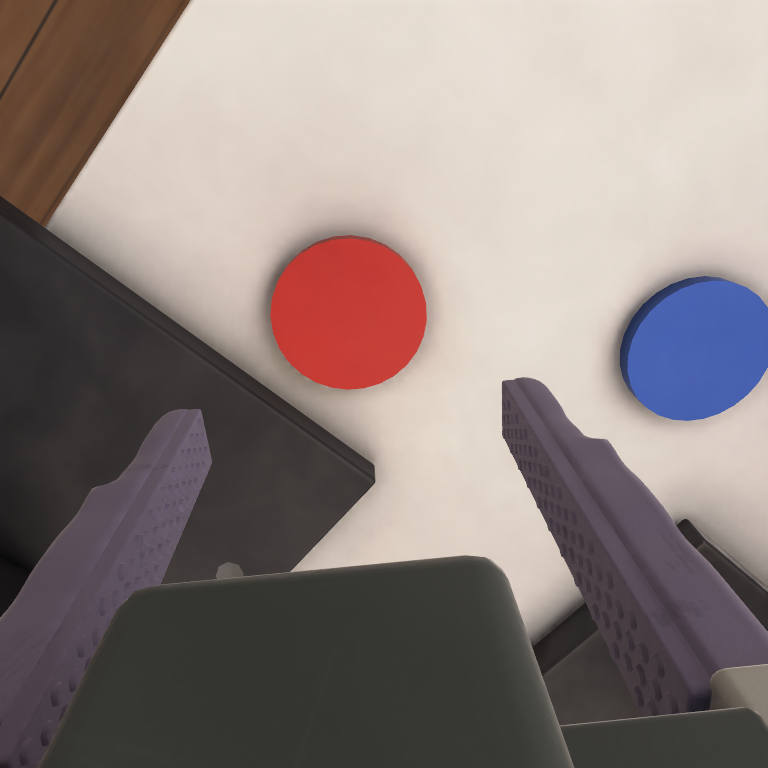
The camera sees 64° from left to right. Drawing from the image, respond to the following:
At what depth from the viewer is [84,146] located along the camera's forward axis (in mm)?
911

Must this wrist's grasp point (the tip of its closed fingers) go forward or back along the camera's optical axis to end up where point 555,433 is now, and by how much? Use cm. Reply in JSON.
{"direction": "back", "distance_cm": 3.5}

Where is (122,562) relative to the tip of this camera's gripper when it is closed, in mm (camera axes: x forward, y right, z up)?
(-60, -38, -21)

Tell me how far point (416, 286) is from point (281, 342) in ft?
0.185

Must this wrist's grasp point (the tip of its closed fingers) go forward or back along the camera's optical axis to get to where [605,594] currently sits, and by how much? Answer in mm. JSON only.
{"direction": "back", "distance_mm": 70}

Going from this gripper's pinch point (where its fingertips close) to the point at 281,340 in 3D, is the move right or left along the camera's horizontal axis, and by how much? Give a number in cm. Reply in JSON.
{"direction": "left", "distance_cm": 3.2}

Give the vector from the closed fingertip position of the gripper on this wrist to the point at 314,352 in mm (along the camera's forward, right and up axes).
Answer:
(72, -19, 23)

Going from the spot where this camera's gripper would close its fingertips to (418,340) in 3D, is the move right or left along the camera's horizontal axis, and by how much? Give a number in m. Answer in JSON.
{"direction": "right", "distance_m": 0.022}

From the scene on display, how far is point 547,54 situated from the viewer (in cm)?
21.2

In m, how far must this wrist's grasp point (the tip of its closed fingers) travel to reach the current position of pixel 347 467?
0.088

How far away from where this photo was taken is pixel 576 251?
0.238 metres

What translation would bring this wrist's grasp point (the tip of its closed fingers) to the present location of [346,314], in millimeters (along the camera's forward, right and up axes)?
(67, -6, 37)

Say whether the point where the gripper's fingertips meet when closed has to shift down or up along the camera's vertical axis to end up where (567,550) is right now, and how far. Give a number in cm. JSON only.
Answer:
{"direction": "down", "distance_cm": 2.1}

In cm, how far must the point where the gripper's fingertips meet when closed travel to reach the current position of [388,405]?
9.2

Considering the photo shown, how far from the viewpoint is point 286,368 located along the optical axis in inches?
9.88

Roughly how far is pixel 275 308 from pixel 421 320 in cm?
5.6

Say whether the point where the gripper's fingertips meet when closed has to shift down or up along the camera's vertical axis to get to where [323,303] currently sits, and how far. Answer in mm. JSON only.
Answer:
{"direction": "up", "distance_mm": 41}

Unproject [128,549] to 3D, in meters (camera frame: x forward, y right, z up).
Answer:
(0.111, -0.046, -0.030)

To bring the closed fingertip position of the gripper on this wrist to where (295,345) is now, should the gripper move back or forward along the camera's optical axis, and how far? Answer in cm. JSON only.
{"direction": "forward", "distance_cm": 7.1}

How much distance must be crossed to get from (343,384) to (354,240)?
0.188 feet
